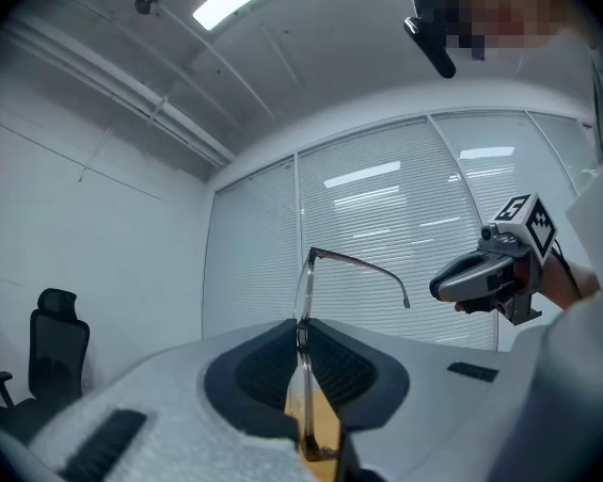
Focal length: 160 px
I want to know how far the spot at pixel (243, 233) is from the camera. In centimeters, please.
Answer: Estimated at 135.9 centimeters.
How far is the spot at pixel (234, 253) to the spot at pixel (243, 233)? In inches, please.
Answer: Looks like 7.8 inches.
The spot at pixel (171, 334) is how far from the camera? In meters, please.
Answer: Roughly 1.144 meters from the viewpoint.
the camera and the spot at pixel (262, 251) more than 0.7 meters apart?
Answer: yes
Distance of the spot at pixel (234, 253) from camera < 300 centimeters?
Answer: yes
